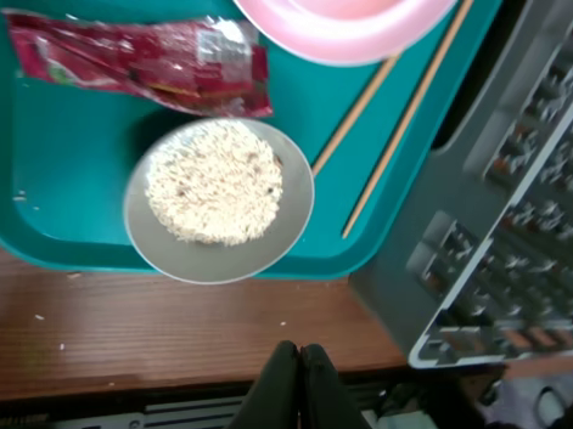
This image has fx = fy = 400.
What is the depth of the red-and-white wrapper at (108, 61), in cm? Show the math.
Actual span ≈ 13.0 cm
Edges: (17, 57), (266, 70)
Span in the image = sqrt((266 - 17)^2 + (70 - 57)^2) = 249 px
Depth = focal length * actual span / span in the image = 400 * 13.0 / 249 = 20.9 cm
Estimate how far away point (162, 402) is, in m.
0.37
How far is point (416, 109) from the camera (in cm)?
31.8
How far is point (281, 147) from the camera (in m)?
0.27
